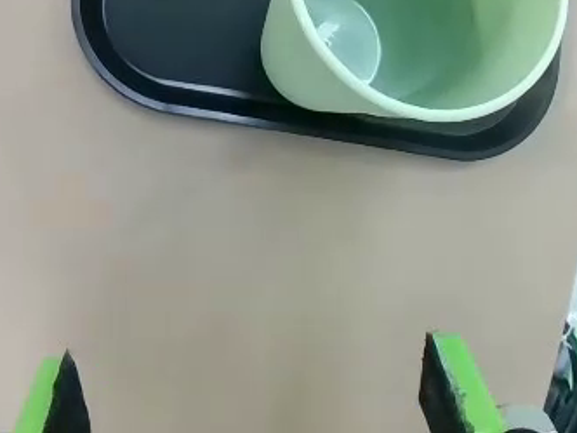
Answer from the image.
The camera is separated from the spot at pixel (155,397) by thirty-one centimetres.
With the spot at pixel (487,407) set to zero depth, the spot at pixel (91,369) sits at nineteen centimetres.
Between the spot at pixel (66,400) and the spot at pixel (192,73), the one closer to the camera is the spot at pixel (66,400).
The distance between the lens and the spot at pixel (327,326) is thirty-three centimetres.
In this image, the depth of the spot at pixel (99,101) is roughly thirty centimetres.
